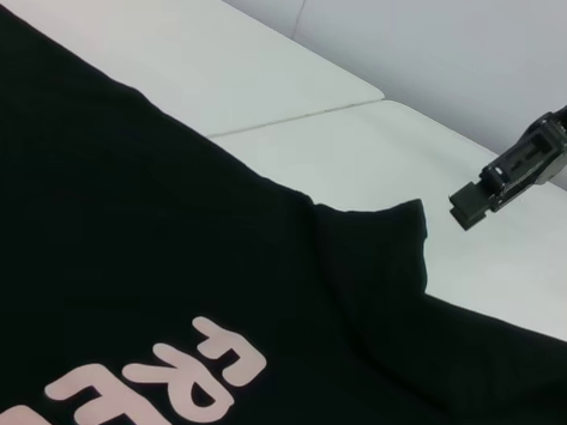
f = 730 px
Which object lies further away from the lens, the surface at (564, 423) or the surface at (410, 217)?
1: the surface at (564, 423) 2: the surface at (410, 217)

2

Find the distance between the surface at (536, 374) and the camera.
1: 44.4 cm 2: 295.6 cm 3: 157.1 cm 4: 83.5 cm

1

The surface at (26, 310) and the surface at (241, 163): which is further from the camera?
1: the surface at (26, 310) 2: the surface at (241, 163)

2

Depth of the surface at (52, 243) from the viewer?
1: 39.2 cm 2: 19.6 cm 3: 78.2 cm

1

What is the distance between the camera and the surface at (518, 17)?
1: 162.8 cm 2: 81.0 cm

2

Please give distance of the surface at (26, 310) from the surface at (518, 17).
1: 108.4 cm 2: 65.7 cm

2

what is distance between the surface at (536, 374) and the surface at (241, 163)
1: 12.0 cm 2: 36.6 cm 3: 25.2 cm 4: 17.4 cm

3

What distance separates the surface at (564, 423) from the surface at (52, 243)?
1: 29.8 cm 2: 43.1 cm 3: 20.6 cm

1

